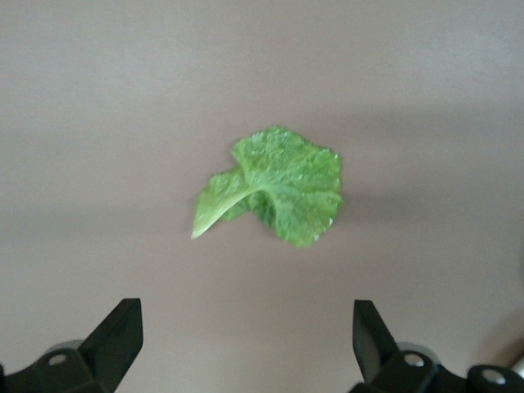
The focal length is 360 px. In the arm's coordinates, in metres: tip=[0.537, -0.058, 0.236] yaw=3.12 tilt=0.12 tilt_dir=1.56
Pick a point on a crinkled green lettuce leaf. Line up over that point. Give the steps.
Crinkled green lettuce leaf: pixel (284, 180)
Going straight down, the gripper lands at: (260, 196)
Offset right in the picture: about 0.027 m
Offset up in the picture: about 0.019 m
Picture right, in the arm's axes = (cos(yaw), sin(yaw)) = (cos(3.12), sin(3.12)) = (-1.000, 0.022)
Picture up, in the arm's axes = (-sin(yaw), cos(yaw)) = (-0.022, -1.000)
Move = offset right * picture right + offset up * picture up = 0.027 * (-1.000, 0.022) + 0.019 * (-0.022, -1.000) = (-0.027, -0.018) m
New position = tip + move = (0.537, -0.058) + (-0.027, -0.018) = (0.510, -0.076) m
Length of the move = sqrt((-0.027)^2 + (-0.018)^2) = 0.032 m
Already lined up (within 0.02 m)? 0.032 >= 0.02, so no
